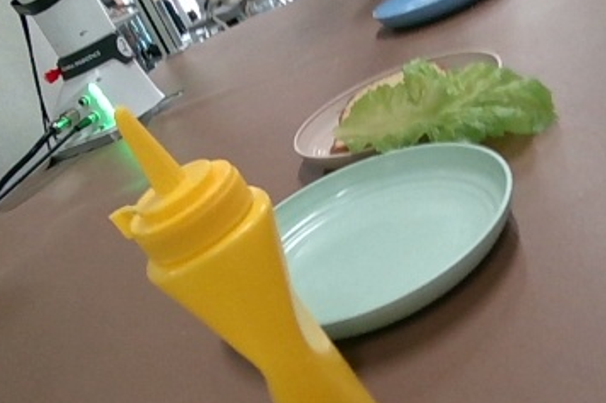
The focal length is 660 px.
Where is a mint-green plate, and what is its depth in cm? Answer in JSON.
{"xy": [387, 232], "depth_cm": 44.1}
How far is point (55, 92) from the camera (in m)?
1.213
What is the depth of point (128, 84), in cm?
114.7
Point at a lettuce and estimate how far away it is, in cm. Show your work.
Location: (482, 101)
Edges: (350, 110), (549, 91)
Size in the image = √((549 − 350)² + (110 − 91)²) = 200 px
Physical size ≈ 15.2 cm
Depth = focal length × physical size ÷ size in the image = 660 × 15.2 ÷ 200 = 50.2 cm
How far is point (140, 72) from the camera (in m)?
1.171
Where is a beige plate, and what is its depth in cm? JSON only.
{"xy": [315, 138], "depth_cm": 63.1}
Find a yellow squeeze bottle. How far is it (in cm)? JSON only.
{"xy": [205, 232], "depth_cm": 19.9}
